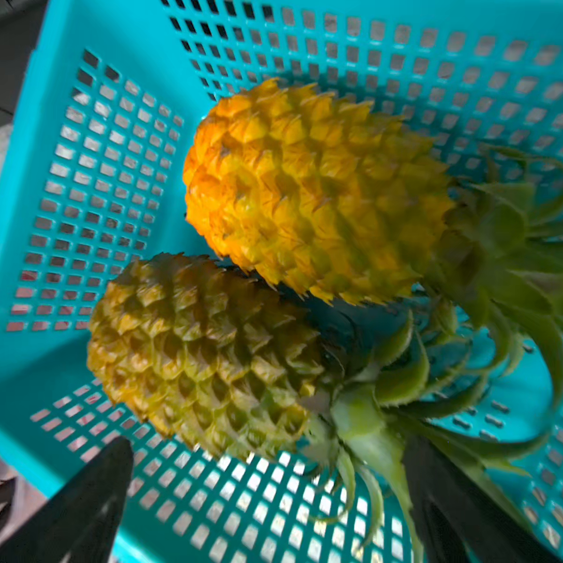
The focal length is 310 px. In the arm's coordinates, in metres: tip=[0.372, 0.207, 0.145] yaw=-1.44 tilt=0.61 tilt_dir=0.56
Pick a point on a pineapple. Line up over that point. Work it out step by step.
Pineapple: pixel (214, 356)
Spot straight below the gripper: (306, 401)
Offset right in the image ≈ -0.042 m
Offset up in the image ≈ 0.020 m
Image right, in the arm's axes = (cos(yaw), sin(yaw)) = (cos(-1.44), sin(-1.44)) = (0.130, -0.991)
Image up, in the arm's axes = (-sin(yaw), cos(yaw)) = (0.991, 0.130)
Move = offset right × image right + offset up × image up = -0.042 × (0.130, -0.991) + 0.020 × (0.991, 0.130) = (0.014, 0.044) m
Goal = tip + move = (0.372, 0.207) + (0.014, 0.044) = (0.386, 0.251) m
Distance to move = √(0.014² + 0.044²) = 0.046 m
Already lined up (within 0.02 m)? 0.046 ≥ 0.02, so no
